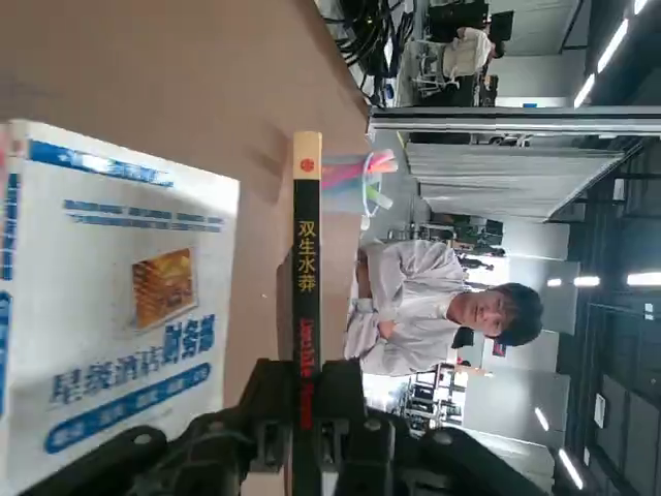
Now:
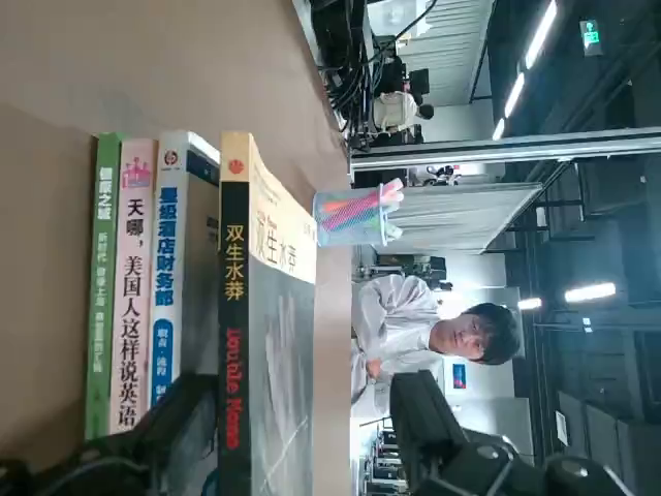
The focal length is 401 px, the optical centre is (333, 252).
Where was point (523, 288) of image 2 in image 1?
[584, 264]
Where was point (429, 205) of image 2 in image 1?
[491, 165]
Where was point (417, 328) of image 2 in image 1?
[437, 296]
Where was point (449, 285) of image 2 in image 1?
[501, 252]
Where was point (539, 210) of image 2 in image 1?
[618, 181]
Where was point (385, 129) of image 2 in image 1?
[454, 79]
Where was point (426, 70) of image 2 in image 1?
[511, 13]
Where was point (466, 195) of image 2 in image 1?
[532, 159]
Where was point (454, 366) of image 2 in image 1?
hidden
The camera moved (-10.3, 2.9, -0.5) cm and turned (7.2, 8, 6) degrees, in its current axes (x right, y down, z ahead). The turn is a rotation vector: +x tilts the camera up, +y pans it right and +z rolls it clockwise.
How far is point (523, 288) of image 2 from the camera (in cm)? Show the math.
Match in image 1: (584, 264)
Lens distortion: small
With the camera's turn undone = (584, 264) rotated by (-7.2, -8, -6) degrees = (516, 290)
Shift in x = 516 − 523 = -7 px, too small to triangulate
Depth ≈ 620.8 cm
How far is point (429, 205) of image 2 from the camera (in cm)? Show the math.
Match in image 1: (491, 165)
Lens distortion: small
With the camera's turn undone = (491, 165) rotated by (-7.2, -8, -6) degrees = (420, 207)
Shift in x = 420 − 429 = -9 px, too small to triangulate
Depth ≈ 540.9 cm
